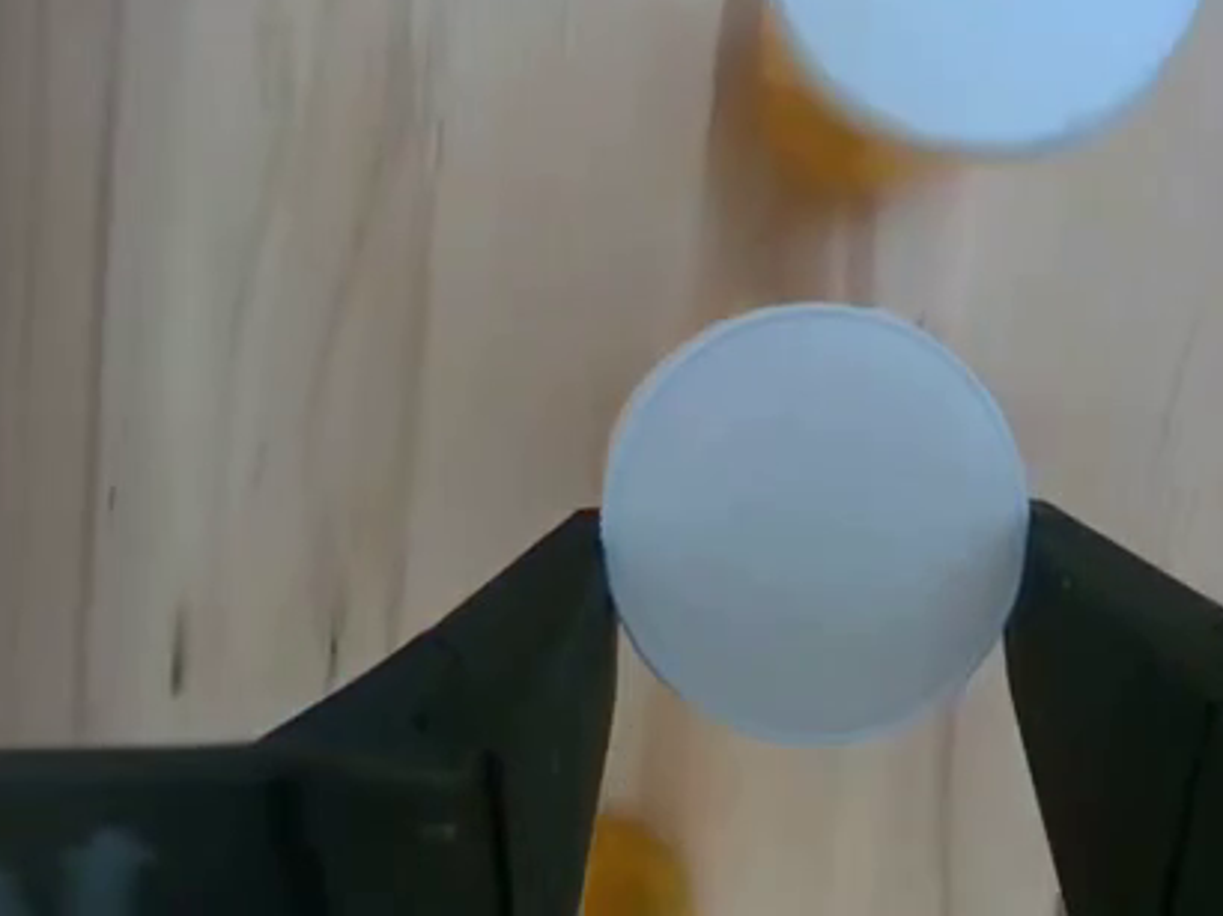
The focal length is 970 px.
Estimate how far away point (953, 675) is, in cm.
9.4
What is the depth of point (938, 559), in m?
0.09
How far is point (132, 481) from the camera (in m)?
0.16
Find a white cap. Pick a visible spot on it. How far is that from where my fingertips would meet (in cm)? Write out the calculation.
Where the fingertips would meet: at (784, 551), depth ≈ 10.9 cm
White cap: at (815, 508), depth ≈ 9.3 cm
Forward = object depth - fingertip depth = 9.3 - 10.9 = -1.6 cm
Right of the fingertips ≈ 0.1 cm
Down from the fingertips ≈ -0.7 cm
Total distance = √(forward² + right² + down²) = √((-1.6)² + 0.1² + (-0.7)²) = 1.7 cm
